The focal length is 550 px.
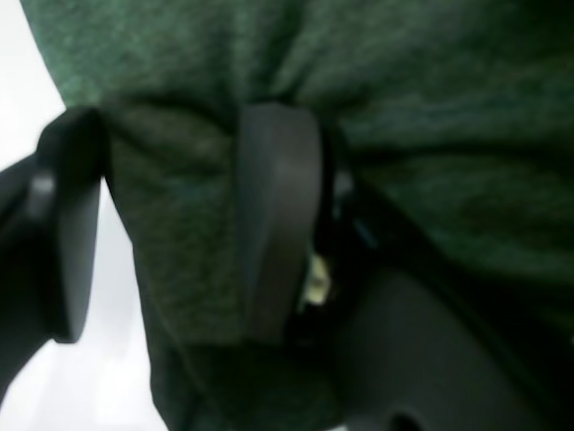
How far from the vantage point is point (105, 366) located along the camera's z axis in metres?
0.130

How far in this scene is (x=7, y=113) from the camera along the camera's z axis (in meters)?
0.128

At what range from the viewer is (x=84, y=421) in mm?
130

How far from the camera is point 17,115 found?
12.8 cm
